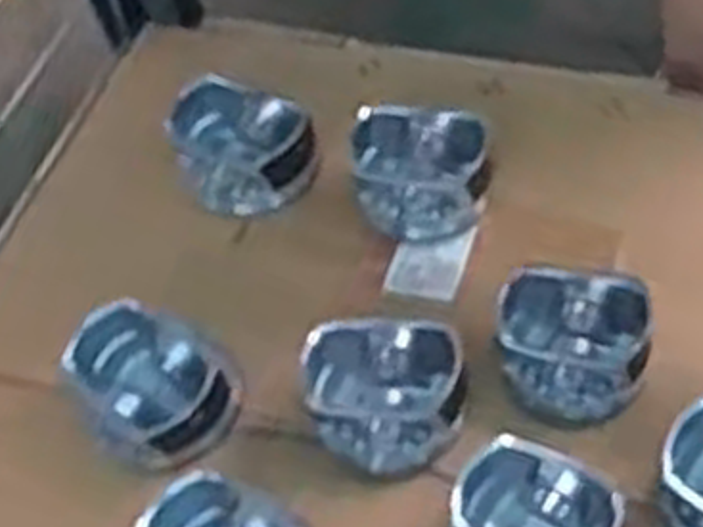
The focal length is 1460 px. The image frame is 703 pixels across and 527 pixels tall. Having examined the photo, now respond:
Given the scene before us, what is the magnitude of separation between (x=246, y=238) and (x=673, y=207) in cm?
24.3

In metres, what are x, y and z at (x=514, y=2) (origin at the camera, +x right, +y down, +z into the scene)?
(0.129, -0.210, 1.165)

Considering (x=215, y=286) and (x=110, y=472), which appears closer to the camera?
(x=110, y=472)

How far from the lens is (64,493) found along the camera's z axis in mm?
752

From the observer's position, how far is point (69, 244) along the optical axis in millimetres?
871

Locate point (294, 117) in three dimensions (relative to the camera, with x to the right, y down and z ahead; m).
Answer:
(-0.031, -0.082, 0.836)

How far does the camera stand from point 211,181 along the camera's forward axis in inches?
33.21

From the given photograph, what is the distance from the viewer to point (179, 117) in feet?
2.75

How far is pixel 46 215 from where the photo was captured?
2.906 feet

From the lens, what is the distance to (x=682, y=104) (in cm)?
83.4

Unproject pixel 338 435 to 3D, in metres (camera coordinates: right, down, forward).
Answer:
(-0.005, 0.083, 0.725)

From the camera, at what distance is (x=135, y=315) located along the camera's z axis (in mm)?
754

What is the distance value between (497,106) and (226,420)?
23.9cm

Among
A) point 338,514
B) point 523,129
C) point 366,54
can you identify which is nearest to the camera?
point 338,514

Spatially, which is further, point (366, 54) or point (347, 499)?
point (366, 54)

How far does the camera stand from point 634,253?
0.77 m

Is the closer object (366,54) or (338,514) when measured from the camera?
(338,514)

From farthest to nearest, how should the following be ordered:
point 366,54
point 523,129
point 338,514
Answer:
point 366,54, point 523,129, point 338,514

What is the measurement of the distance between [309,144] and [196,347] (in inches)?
5.65

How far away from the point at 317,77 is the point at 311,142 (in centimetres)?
8.1

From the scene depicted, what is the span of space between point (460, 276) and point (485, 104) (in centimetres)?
11.6

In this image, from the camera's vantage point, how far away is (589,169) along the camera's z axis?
806mm

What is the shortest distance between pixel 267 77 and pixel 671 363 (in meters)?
0.32
